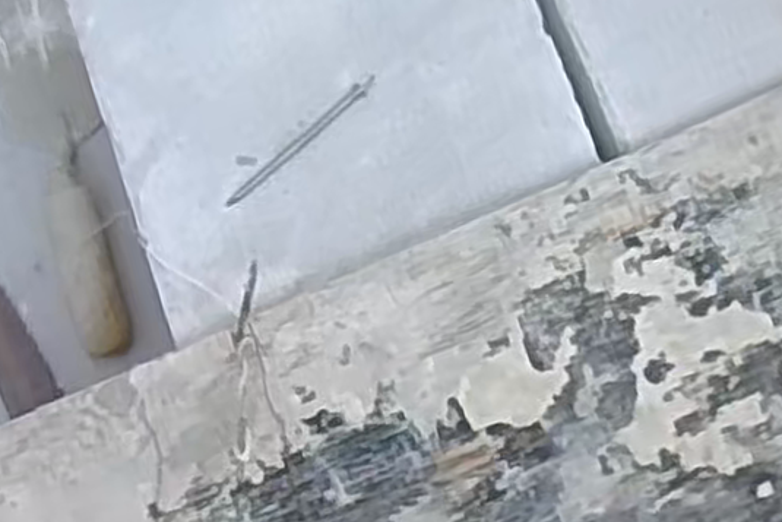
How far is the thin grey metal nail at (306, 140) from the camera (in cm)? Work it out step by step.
Endpoints: (225, 207), (374, 77)
Actual size ≈ 8.5 cm
Size in the image = √((374 − 225)² + (207 − 77)²) = 198 px
Focal length ≈ 1080 px
Depth = focal length × actual size ÷ size in the image = 1080 × 8.5 ÷ 198 = 46.4 cm
